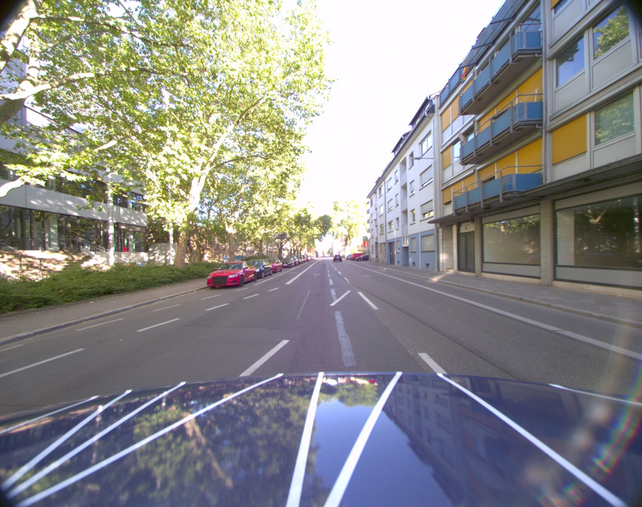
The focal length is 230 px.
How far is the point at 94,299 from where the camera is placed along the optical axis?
8.79 metres

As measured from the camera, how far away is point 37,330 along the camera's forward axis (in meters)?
5.76

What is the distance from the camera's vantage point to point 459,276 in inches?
574

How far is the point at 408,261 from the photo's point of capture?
2601 centimetres

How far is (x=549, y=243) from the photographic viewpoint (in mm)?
8875

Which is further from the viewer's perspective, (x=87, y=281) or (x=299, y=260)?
(x=299, y=260)

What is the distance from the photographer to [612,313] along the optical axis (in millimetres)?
5690

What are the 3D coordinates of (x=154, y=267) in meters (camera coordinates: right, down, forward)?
(-9.95, 0.87, 13.85)

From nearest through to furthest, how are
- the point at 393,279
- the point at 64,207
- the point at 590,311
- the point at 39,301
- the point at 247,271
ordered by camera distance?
the point at 590,311, the point at 39,301, the point at 247,271, the point at 393,279, the point at 64,207

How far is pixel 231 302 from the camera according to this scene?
884 cm

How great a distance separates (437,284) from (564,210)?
599 cm

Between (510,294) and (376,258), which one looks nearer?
(510,294)

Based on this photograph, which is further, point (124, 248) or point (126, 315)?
point (124, 248)

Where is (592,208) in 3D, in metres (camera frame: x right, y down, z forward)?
(9.21, -1.50, 7.80)

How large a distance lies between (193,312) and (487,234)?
1466 cm

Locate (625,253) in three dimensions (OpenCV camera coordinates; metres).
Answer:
(16.75, 0.03, 12.60)

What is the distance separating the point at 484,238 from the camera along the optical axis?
12.6m

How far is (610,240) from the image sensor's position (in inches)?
498

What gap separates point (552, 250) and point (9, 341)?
1632 centimetres

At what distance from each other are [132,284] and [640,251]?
86.7ft

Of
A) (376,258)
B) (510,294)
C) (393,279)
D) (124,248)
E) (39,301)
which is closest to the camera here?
(39,301)

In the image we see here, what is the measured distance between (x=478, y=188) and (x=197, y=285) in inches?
676

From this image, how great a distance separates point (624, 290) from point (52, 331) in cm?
1572
